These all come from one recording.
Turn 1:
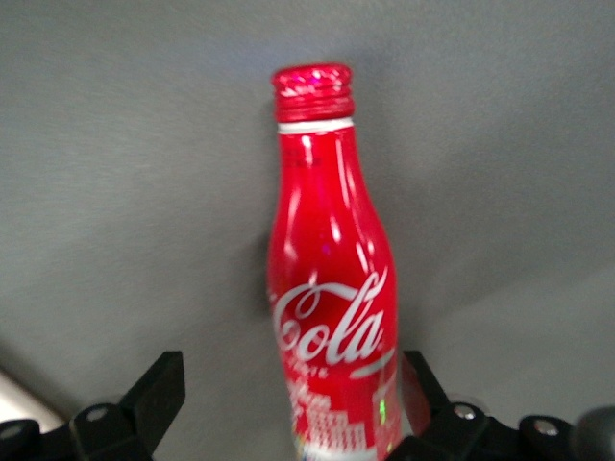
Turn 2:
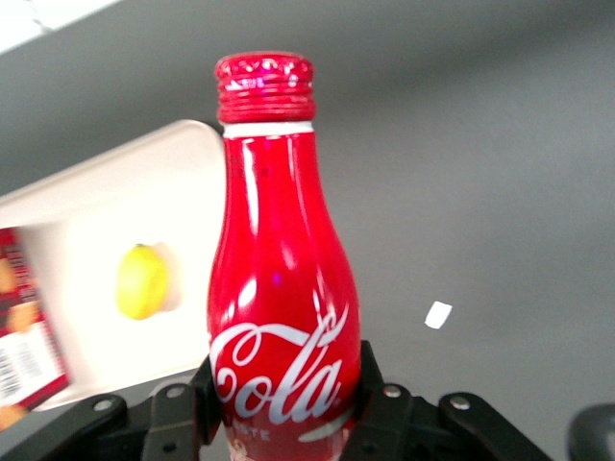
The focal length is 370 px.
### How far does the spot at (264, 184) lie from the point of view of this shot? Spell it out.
ninety-nine millimetres

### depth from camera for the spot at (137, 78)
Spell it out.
three hundred eighty-eight millimetres

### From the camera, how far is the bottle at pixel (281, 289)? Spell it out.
one hundred millimetres

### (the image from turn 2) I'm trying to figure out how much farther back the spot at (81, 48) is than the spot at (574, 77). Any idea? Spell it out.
sixty-five millimetres

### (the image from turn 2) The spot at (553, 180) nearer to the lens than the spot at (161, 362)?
yes

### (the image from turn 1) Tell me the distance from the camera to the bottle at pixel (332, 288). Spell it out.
one hundred twenty-nine millimetres

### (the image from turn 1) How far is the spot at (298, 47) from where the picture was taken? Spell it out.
one hundred thirty-seven millimetres

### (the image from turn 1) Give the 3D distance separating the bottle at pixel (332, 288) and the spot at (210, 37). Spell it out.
one hundred one millimetres

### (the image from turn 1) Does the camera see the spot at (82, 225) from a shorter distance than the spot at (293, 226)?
no

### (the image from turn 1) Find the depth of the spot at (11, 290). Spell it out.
one hundred fifty-nine millimetres

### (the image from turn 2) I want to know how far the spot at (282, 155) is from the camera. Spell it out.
ninety-nine millimetres

